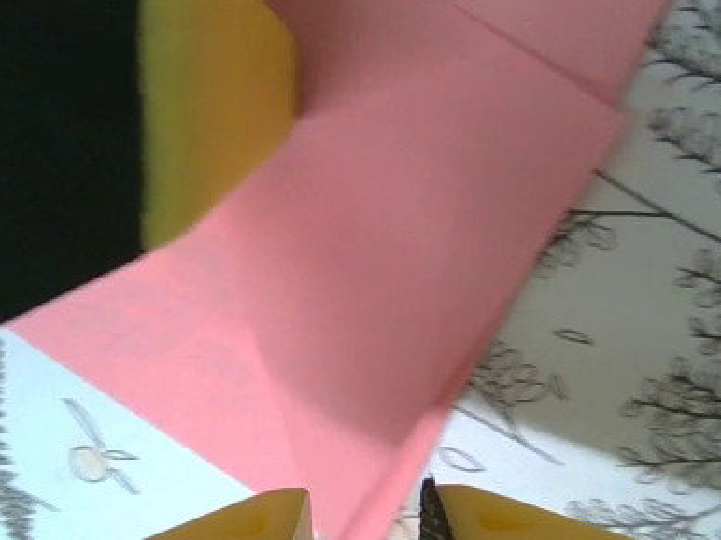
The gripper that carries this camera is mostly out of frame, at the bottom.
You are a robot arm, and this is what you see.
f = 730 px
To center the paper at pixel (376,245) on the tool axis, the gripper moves 1 mm to the right and 24 mm up.
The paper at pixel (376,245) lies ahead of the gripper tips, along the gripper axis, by 30 mm.
